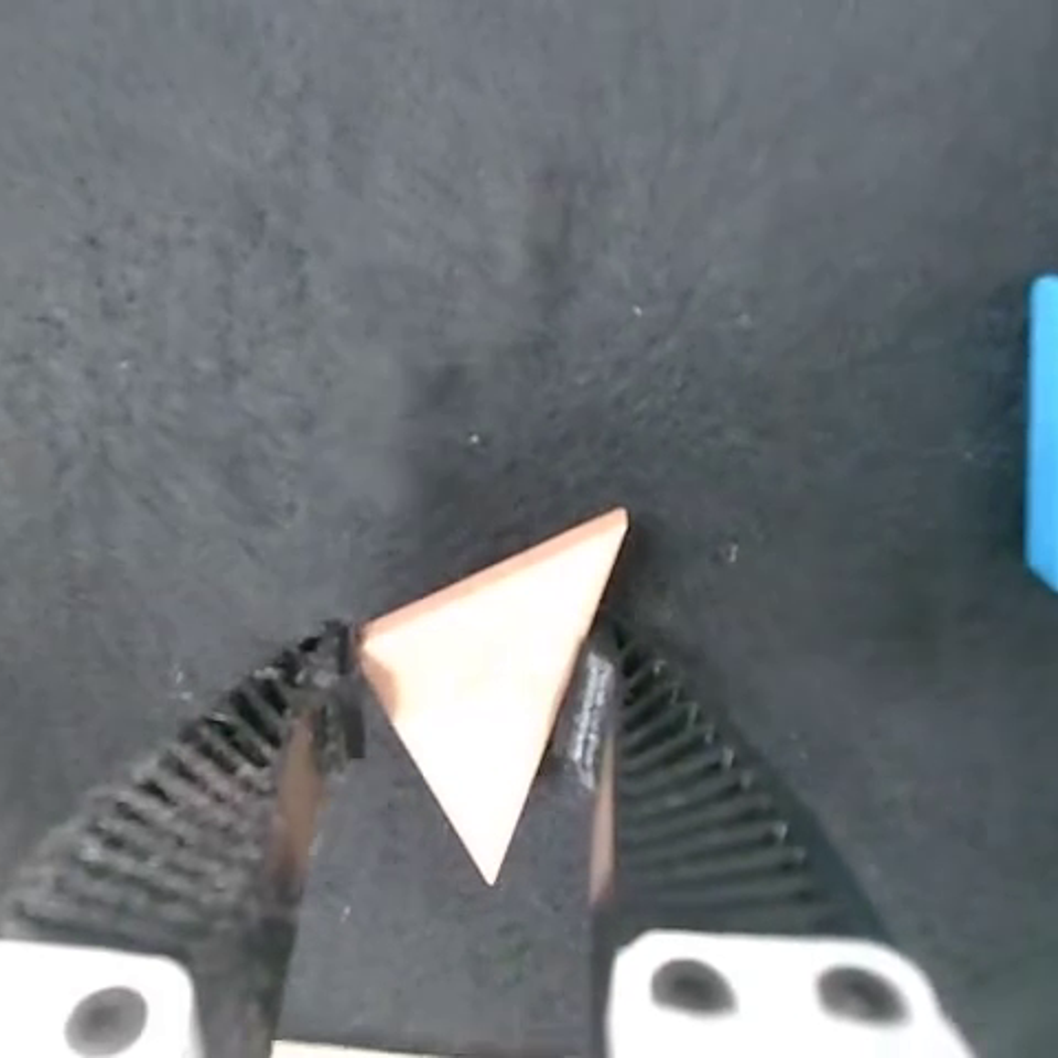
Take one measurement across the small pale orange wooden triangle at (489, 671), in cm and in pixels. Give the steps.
Actual span ≈ 2.6 cm
Edge pixels: (367, 626), (561, 698)
Span in the image = √((561 - 367)² + (698 - 626)²) = 207 px
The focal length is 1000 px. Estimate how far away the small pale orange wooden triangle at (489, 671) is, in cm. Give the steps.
Depth = focal length · actual span / span in the image = 1000 · 2.6 / 207 = 12.6 cm
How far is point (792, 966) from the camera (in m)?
0.076
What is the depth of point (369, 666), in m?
0.123
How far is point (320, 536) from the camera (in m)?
0.131
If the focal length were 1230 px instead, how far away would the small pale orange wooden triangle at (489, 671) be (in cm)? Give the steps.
Depth = focal length · actual span / span in the image = 1230 · 2.6 / 207 = 15.4 cm
